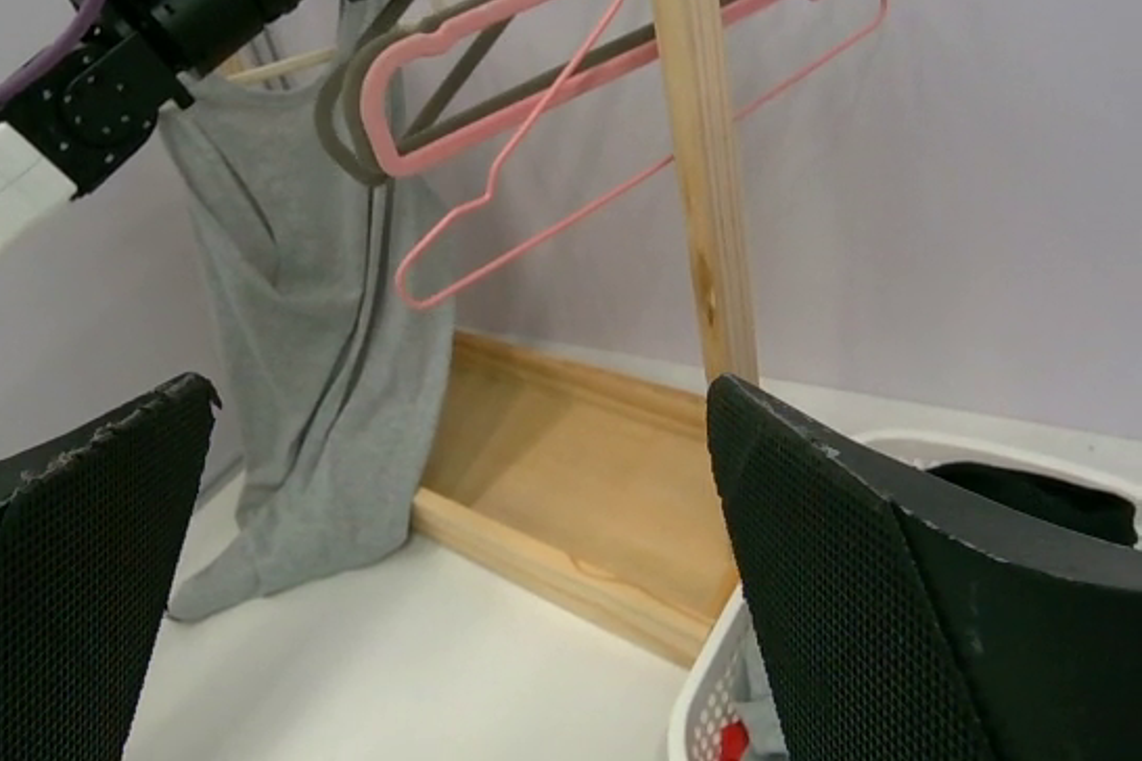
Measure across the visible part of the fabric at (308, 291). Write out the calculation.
True span ≈ 45.2 cm
Opposite edges: (305, 89), (313, 578)
Span in pixels = √((313 - 305)² + (578 - 89)²) = 489 px
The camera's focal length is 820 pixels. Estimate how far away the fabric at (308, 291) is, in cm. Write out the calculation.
Depth = focal length · true span / span in pixels = 820 · 45.2 / 489 = 75.8 cm
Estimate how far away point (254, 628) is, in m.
0.733
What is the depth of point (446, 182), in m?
0.978
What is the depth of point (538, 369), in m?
0.922
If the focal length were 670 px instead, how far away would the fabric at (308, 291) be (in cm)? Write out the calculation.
Depth = focal length · true span / span in pixels = 670 · 45.2 / 489 = 61.9 cm
